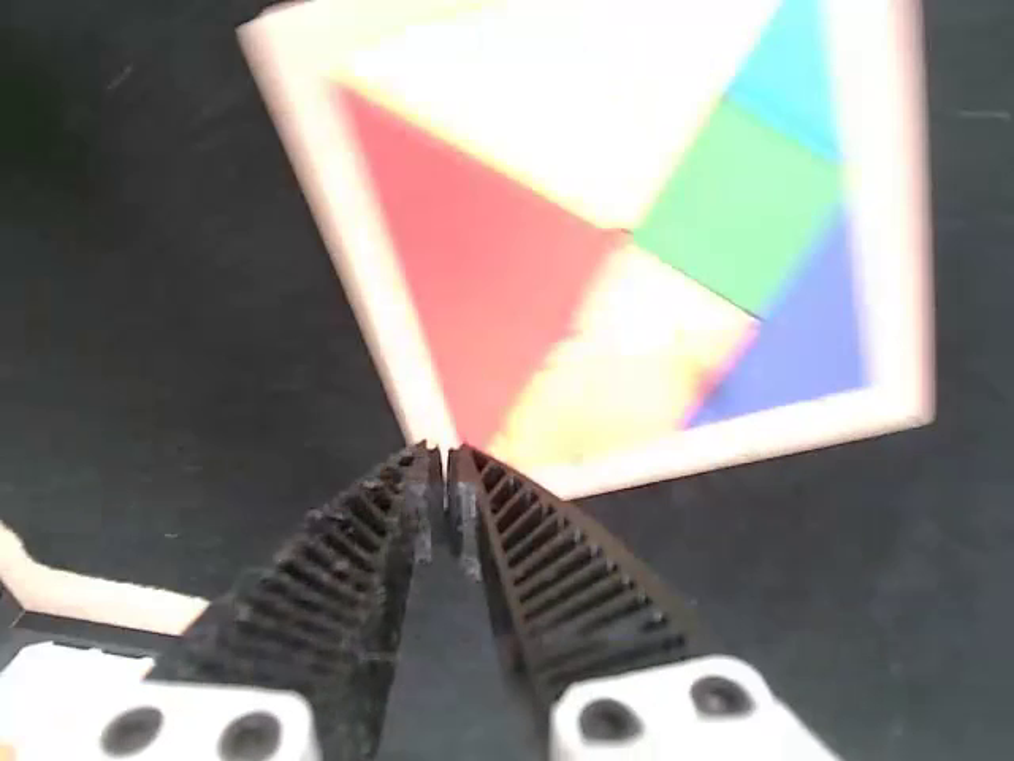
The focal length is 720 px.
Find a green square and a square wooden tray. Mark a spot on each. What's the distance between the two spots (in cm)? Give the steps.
Green square: pixel (737, 197), depth ≈ 16.2 cm
Square wooden tray: pixel (325, 208), depth ≈ 16.2 cm
Difference across the image ≈ 9.3 cm
Depth difference = 16.2 - 16.2 = 0.0 cm
Total distance = sqrt(difference across the image^2 + depth difference^2) = sqrt(9.3^2 + 0.0^2) = 9.3 cm
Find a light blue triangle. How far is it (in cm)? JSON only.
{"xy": [792, 87], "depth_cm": 15.3}
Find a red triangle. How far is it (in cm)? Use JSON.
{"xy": [461, 303], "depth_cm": 17.2}
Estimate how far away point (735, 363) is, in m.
0.180
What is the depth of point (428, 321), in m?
0.174
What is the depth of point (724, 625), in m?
0.217
